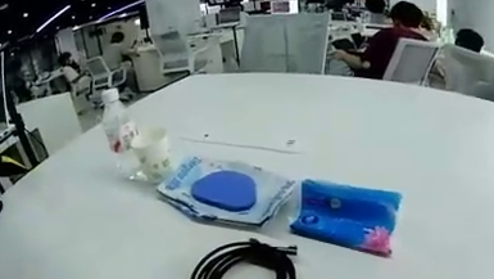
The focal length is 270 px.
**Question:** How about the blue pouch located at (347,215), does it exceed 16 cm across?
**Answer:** no

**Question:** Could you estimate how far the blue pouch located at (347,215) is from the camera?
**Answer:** Approximately 34.2 cm.

